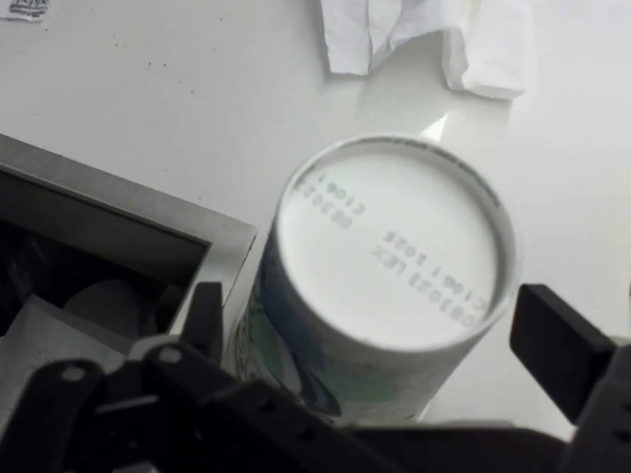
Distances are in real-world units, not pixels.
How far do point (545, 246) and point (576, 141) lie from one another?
70 mm

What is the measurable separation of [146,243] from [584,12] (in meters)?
0.298

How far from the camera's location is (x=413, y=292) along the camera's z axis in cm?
12.7

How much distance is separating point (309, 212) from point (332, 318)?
0.027 m

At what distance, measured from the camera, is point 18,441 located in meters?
0.085

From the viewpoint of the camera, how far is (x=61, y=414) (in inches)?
3.61

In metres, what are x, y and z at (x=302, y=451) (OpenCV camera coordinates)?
(-0.002, 0.033, 0.081)

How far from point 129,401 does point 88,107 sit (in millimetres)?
217

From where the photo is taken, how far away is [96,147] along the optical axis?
10.61 inches

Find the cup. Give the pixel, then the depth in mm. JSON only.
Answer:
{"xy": [393, 240], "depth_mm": 132}

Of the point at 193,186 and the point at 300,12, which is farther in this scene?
the point at 300,12

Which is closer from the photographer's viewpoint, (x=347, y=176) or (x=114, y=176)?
(x=347, y=176)

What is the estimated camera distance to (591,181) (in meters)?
0.295

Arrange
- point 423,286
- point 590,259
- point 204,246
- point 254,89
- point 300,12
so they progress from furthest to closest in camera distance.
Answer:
point 300,12, point 254,89, point 590,259, point 204,246, point 423,286

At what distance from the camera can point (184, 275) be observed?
0.288m

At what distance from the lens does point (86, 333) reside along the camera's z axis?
1.188 ft

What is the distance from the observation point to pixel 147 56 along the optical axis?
299mm

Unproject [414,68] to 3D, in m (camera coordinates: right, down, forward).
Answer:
(0.055, -0.095, 0.314)
